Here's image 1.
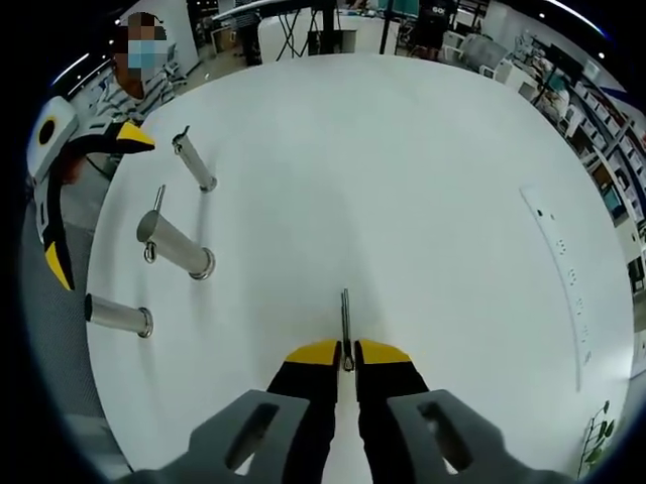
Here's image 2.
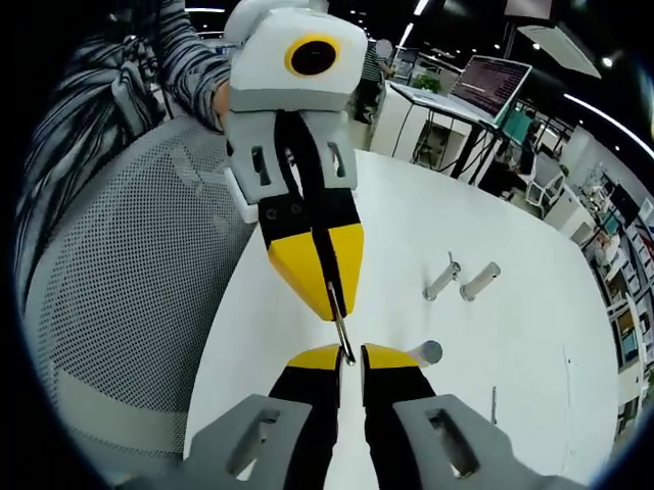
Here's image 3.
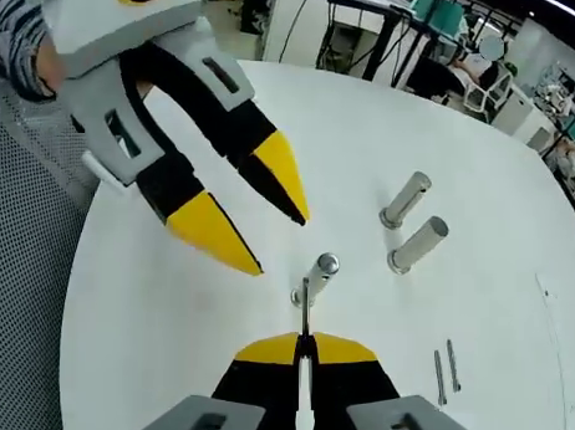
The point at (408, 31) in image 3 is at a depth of 1450 mm.
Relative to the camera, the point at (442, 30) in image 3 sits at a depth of 1127 mm.
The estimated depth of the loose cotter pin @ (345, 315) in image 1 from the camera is 130 mm.
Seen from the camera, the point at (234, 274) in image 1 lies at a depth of 140 mm.
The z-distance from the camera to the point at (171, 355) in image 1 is 112 mm.
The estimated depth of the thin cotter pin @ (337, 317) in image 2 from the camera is 108 mm.
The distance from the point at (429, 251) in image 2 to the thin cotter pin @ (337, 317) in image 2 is 233 mm.
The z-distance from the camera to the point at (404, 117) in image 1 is 221 mm.
